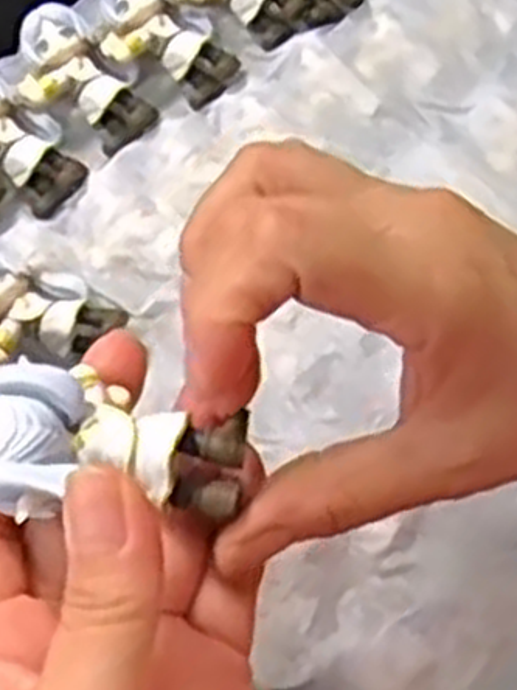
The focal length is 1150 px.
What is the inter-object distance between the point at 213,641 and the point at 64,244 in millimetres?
215

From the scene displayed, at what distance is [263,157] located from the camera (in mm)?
271

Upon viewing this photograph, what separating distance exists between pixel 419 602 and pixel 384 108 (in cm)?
19.8

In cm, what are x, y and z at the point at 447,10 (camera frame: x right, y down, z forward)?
(8.0, -14.2, 47.3)

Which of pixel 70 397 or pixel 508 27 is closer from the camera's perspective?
pixel 70 397

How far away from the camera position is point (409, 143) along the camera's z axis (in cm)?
45.5

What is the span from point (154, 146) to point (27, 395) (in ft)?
0.721

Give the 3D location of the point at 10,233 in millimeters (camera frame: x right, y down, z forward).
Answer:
(-93, -43, 447)

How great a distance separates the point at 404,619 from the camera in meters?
0.376

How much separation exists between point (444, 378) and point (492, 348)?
0.013m

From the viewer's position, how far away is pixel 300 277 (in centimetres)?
23.4

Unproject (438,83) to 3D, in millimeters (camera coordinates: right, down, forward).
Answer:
(74, -108, 464)

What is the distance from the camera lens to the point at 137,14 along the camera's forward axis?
1.513 ft

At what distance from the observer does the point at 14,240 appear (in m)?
0.446

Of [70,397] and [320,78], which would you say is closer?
[70,397]

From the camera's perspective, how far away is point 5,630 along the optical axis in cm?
25.4

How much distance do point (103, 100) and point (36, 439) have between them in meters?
0.231

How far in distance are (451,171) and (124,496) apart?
0.244 meters

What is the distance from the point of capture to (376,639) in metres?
0.366

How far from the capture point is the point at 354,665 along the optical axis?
365 millimetres
